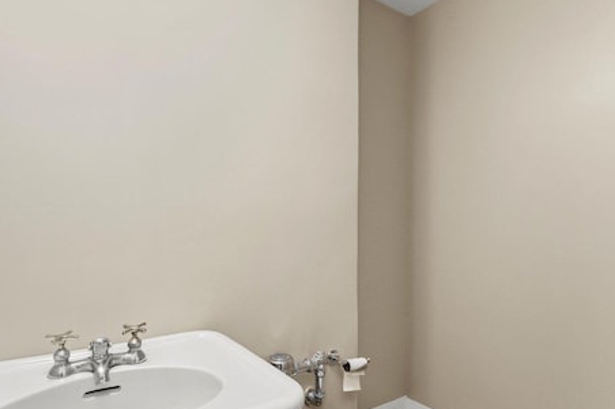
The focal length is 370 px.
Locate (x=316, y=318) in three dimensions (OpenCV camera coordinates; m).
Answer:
(0.03, 0.47, 1.51)

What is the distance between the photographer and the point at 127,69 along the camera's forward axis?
1.11 m

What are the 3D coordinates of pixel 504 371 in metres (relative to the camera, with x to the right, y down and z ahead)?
(0.96, 0.82, 1.82)

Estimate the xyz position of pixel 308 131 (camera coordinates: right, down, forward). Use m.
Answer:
(0.00, -0.29, 1.50)

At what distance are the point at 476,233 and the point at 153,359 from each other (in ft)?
5.44

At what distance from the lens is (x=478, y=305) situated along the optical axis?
6.37 feet

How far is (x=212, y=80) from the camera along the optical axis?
49.7 inches

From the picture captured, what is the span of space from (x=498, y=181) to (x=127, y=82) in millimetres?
1696

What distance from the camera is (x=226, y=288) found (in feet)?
4.14

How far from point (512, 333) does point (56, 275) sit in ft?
6.25

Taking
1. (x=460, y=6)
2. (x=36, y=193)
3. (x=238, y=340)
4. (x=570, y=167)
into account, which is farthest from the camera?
(x=460, y=6)

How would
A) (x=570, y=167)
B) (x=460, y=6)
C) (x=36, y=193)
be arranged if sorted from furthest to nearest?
(x=460, y=6), (x=570, y=167), (x=36, y=193)

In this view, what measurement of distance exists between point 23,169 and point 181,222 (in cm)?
44

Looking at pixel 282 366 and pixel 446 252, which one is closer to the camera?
pixel 282 366

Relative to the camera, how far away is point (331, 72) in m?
1.59

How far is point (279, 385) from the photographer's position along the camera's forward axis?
2.58ft

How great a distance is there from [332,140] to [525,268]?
3.59 ft

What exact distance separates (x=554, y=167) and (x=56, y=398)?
1977 mm

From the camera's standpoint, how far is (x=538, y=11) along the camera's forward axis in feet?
5.85

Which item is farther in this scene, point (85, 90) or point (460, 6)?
point (460, 6)

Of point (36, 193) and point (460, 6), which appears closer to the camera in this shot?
point (36, 193)

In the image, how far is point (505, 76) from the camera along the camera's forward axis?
1.88 meters

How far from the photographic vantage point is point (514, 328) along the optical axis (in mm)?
1790
